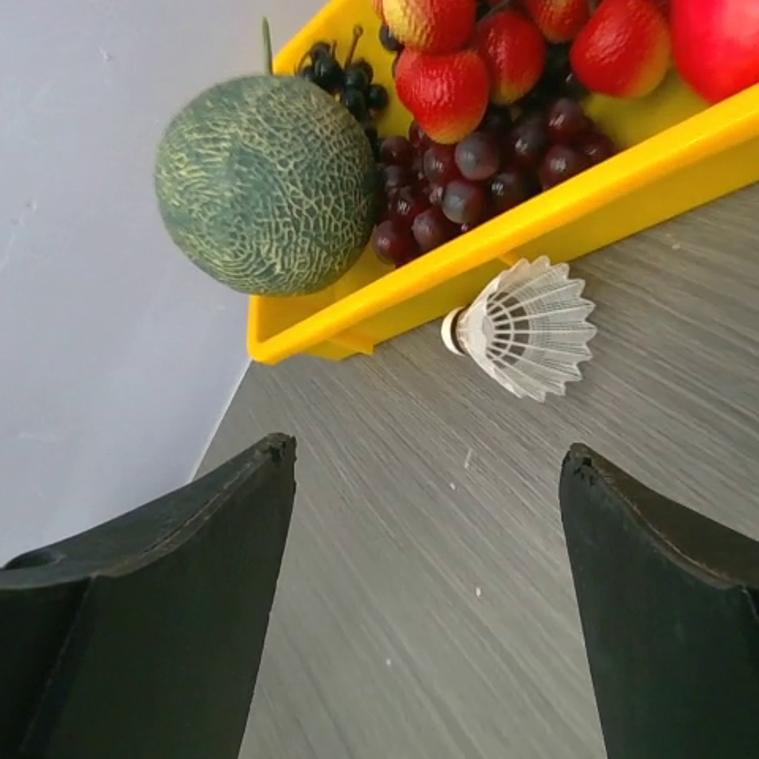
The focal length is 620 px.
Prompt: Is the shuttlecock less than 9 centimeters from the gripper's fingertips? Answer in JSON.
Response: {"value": false}

